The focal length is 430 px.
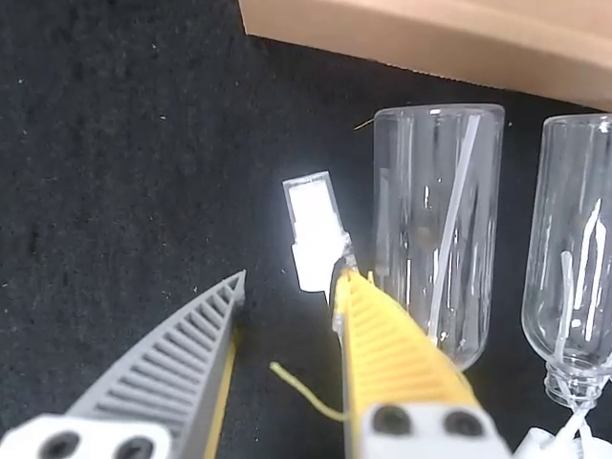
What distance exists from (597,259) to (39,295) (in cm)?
20.5

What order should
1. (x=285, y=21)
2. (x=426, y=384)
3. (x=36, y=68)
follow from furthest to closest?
(x=36, y=68) → (x=285, y=21) → (x=426, y=384)

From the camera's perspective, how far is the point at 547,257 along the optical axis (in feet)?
0.526

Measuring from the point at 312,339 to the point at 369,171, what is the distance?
0.237ft

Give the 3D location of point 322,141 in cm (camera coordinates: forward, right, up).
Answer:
(16.8, 1.1, 3.2)

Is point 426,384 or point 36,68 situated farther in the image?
point 36,68

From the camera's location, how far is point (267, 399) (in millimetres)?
181

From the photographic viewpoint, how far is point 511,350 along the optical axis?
0.186 meters

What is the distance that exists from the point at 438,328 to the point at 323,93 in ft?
0.316

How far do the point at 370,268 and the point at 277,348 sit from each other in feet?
0.165

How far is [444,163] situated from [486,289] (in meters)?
0.050

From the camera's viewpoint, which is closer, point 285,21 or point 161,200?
point 285,21

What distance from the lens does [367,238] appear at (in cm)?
17.5

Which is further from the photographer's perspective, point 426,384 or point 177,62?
point 177,62

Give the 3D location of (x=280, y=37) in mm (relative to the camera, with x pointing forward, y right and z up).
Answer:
(156, -5, 66)

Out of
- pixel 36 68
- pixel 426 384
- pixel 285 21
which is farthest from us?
pixel 36 68

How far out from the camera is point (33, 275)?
167 mm

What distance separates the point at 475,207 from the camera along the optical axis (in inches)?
5.43

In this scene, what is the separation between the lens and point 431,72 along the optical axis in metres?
0.161

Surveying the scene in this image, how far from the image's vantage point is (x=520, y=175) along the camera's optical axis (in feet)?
0.574

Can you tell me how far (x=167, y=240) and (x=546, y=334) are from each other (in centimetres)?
14.9

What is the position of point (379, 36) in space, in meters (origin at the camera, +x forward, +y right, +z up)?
(0.132, 0.025, 0.057)

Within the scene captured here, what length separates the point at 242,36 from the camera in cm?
16.2
